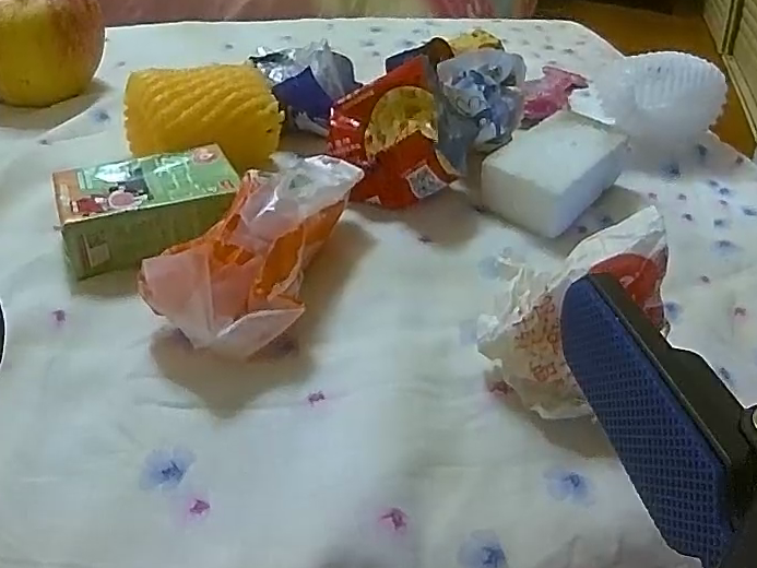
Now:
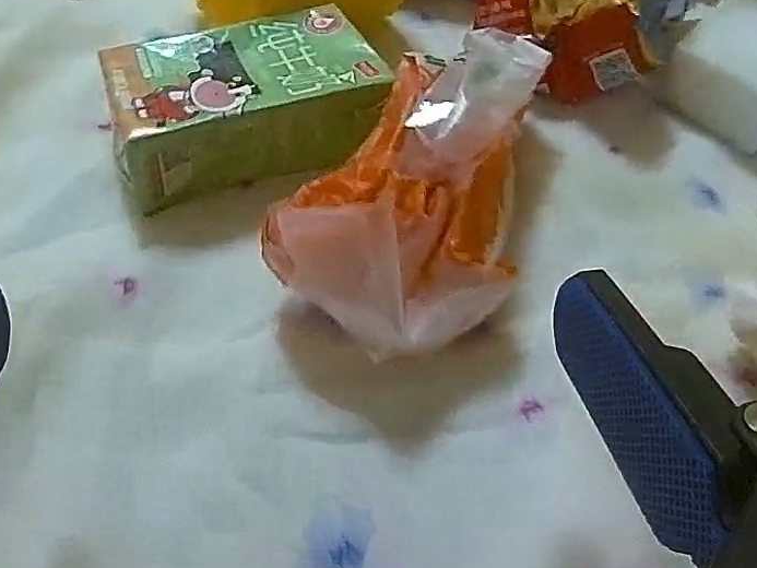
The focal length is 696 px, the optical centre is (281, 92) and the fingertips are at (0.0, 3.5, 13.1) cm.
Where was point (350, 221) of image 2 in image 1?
[180, 263]
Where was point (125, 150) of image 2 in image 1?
[64, 235]
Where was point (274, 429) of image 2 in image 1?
[140, 399]
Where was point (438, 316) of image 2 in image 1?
[239, 327]
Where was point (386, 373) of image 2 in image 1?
[216, 369]
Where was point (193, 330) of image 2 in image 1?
[100, 343]
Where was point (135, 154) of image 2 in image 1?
[69, 236]
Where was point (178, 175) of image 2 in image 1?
[99, 252]
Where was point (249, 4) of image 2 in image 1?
[156, 145]
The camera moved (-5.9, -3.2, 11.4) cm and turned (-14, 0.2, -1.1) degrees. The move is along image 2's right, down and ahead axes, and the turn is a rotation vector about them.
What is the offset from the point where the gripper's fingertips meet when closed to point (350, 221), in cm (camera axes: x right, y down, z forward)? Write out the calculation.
Match in image 1: (180, 263)
Lens distortion: small
Without the rotation = (180, 263) rotated by (14, -0.2, 1.1) degrees = (179, 88)
Parallax in x = 179 - 350 = -171 px
Pixels from centre = 179 - 281 = -102 px
Depth = (focal length * move right - pixels from centre * move ahead) / parallax = (696 * (-5.9) - (-102) * 11.4) / (-171) = (-4106.4 - (-1162.8)) / (-171) = -2943.6 / (-171) = 17.2 cm
Right of the camera = (x - centre x) * depth / focal length = (350 - 281) * 17.2 / 696 = 1.7 cm
Down from the camera = (y - centre y) * depth / focal length = (221 - 92) * 17.2 / 696 = 3.2 cm
Offset = (right, down, depth) - fingertips = (1.7, 3.2, 17.2) - (0.0, 3.5, 13.1) = (1.7, -0.3, 4.1) cm
Between the fingers? no
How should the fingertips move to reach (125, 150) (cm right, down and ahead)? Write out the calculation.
Match in image 1: (64, 235)
Lens distortion: too large to triangulate
Depth by eye: about 21.1 cm
Right of the camera = (x - centre x) * depth / focal length = (125 - 281) * 21.1 / 696 = -4.7 cm
Down from the camera = (y - centre y) * depth / focal length = (150 - 92) * 21.1 / 696 = 1.8 cm
Offset = (right, down, depth) - fingertips = (-4.7, 1.8, 21.1) - (0.0, 3.5, 13.1) = (-4.7, -1.7, 8.0) cm
Between the fingers? no
